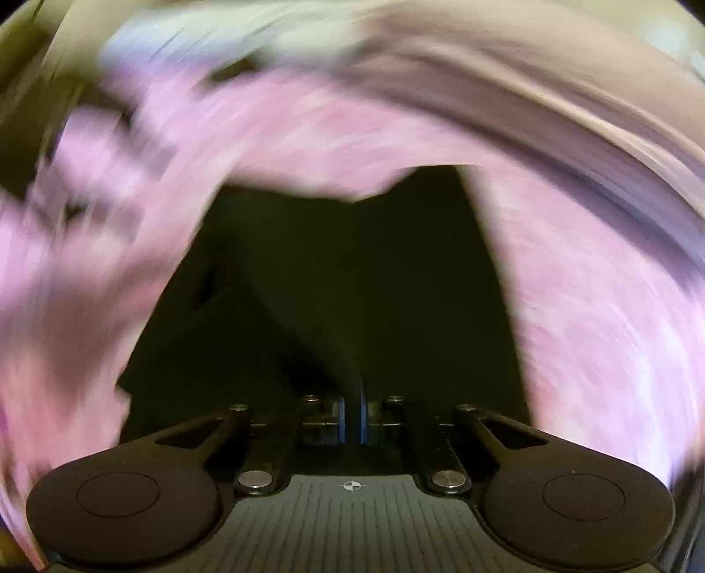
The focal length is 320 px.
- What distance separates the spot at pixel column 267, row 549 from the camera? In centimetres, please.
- about 4.0 centimetres
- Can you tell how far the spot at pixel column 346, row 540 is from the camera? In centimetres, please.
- about 4.3 centimetres
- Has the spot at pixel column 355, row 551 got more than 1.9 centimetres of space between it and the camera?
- yes
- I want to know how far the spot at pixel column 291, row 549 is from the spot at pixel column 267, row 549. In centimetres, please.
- about 0.4 centimetres
